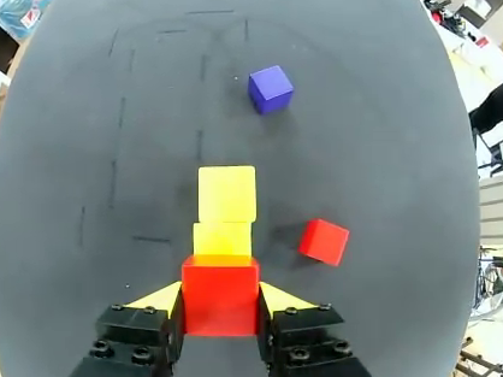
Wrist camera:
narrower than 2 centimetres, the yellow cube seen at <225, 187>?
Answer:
no
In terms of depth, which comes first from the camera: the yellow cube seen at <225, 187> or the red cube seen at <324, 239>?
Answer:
the yellow cube
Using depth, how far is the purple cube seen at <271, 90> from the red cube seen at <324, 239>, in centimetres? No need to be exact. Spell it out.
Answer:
thirteen centimetres
